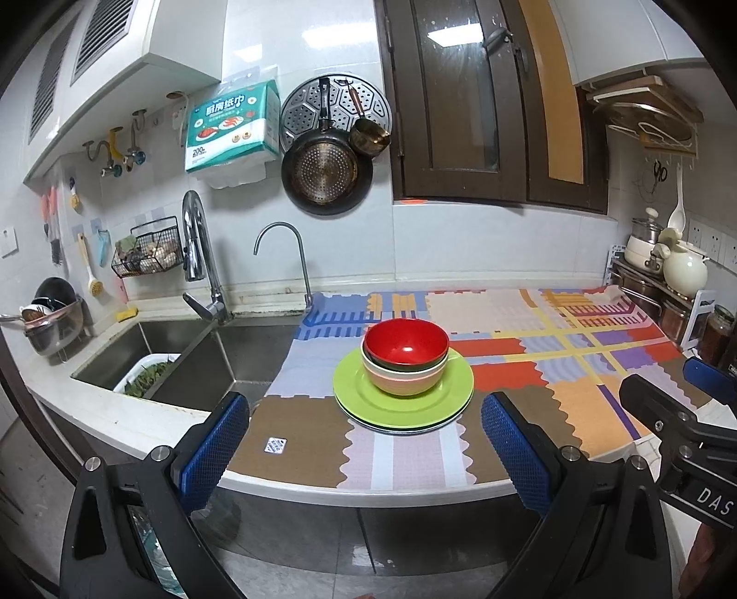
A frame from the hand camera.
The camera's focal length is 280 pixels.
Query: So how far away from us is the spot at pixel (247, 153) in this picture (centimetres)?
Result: Somewhere near 49.3 centimetres.
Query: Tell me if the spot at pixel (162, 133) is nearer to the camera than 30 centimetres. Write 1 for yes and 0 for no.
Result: 0
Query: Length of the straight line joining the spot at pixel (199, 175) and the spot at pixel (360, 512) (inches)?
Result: My estimate is 29.1 inches.
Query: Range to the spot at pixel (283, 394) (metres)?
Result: Somewhere near 0.430 metres.
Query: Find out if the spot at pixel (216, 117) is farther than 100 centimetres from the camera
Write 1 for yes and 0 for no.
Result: 0
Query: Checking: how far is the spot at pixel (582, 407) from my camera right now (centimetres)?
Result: Depth: 32.1 centimetres.
